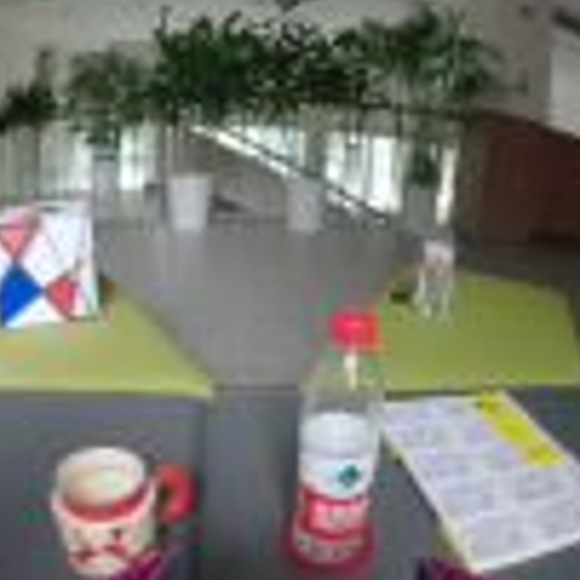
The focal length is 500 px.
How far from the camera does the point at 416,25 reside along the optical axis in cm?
340.9

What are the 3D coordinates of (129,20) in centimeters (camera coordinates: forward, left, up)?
(641.6, 235.5, 412.6)

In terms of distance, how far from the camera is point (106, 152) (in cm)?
565.4

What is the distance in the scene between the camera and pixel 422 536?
0.45 m

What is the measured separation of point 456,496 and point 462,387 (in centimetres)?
29.7

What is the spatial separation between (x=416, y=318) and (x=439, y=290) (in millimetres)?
80

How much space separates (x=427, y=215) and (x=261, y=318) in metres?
2.38

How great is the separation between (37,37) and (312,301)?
6978 mm

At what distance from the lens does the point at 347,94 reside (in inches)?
142.21

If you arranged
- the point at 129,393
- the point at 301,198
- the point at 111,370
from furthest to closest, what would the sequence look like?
the point at 301,198 > the point at 111,370 > the point at 129,393

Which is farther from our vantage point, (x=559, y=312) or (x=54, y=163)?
(x=54, y=163)

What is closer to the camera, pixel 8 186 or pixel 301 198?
pixel 301 198

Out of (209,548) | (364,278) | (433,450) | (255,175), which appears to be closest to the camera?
(209,548)

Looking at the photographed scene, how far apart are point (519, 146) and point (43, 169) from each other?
18.497ft

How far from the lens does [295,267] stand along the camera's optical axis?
292.3 centimetres

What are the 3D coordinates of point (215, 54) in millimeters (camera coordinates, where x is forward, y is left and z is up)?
(3297, 529, 1709)

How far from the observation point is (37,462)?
51.3 cm

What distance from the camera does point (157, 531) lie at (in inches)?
15.56

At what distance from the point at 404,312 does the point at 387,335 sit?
0.517ft

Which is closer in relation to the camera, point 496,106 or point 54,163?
point 496,106

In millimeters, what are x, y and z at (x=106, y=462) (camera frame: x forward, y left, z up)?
(405, 164, -147)

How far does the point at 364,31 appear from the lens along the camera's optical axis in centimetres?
344.7

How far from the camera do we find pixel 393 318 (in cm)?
104.3
